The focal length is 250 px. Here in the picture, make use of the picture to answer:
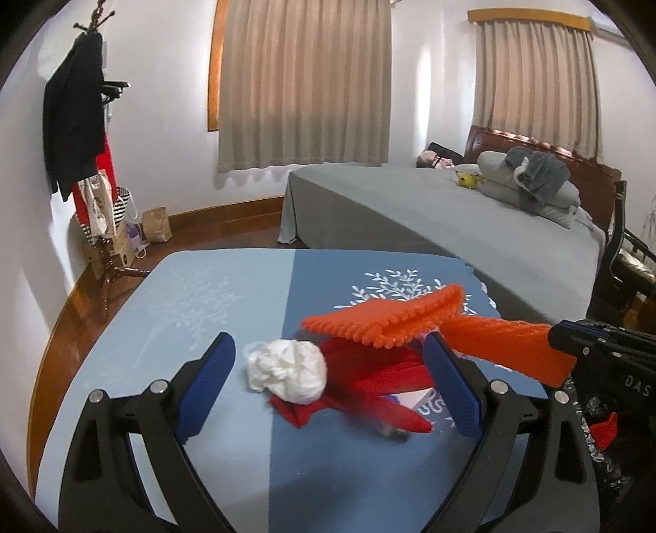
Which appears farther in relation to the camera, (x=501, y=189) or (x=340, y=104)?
(x=340, y=104)

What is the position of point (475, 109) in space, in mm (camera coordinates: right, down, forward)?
(1575, -1730, 1990)

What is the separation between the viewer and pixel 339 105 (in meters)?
1.876

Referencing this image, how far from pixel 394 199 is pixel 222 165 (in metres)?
1.397

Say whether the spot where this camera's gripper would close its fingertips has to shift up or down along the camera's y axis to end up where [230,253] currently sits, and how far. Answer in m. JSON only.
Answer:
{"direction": "up", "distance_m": 0.062}

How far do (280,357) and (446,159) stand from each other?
112.72 inches

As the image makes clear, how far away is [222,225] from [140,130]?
1.082 meters

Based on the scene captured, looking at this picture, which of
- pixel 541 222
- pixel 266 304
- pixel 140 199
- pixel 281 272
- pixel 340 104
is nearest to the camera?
pixel 266 304

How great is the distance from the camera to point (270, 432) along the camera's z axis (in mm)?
179

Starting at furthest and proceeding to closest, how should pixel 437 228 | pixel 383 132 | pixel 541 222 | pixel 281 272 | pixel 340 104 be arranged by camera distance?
pixel 383 132 > pixel 340 104 > pixel 541 222 > pixel 437 228 > pixel 281 272

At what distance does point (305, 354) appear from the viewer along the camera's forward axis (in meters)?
0.189

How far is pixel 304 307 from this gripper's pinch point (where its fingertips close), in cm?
20.0

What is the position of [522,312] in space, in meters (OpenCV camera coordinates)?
(0.456, 0.104, 0.465)

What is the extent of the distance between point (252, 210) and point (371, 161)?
1.242 m

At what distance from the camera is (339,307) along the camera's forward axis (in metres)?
0.329

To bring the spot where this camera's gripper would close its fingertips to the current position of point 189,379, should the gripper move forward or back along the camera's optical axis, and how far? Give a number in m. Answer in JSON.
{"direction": "back", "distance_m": 0.059}

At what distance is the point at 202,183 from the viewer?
1.743 m

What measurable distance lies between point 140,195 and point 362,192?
66.59 inches

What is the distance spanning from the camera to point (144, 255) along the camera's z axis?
1471 millimetres

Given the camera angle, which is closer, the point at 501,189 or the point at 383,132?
the point at 501,189

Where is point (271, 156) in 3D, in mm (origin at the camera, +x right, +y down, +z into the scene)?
(-477, -905, 1863)

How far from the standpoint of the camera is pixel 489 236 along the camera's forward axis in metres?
0.706

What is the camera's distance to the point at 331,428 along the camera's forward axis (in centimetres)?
18.7

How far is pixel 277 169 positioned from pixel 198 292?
1878 millimetres

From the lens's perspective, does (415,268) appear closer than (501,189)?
Yes

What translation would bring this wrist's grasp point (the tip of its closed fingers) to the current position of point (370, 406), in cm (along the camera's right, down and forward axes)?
(3.1, 7.3, 4.5)

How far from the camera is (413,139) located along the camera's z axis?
2511 mm
